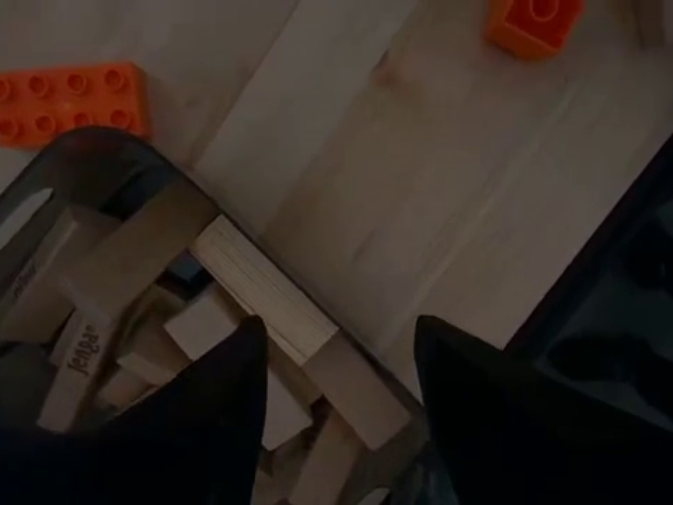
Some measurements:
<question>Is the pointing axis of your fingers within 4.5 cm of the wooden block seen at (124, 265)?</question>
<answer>No</answer>
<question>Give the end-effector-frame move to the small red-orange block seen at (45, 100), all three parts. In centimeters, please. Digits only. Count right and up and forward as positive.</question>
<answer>(-12.4, +5.2, +11.3)</answer>
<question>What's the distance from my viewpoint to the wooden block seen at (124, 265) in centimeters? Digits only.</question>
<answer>17.4</answer>
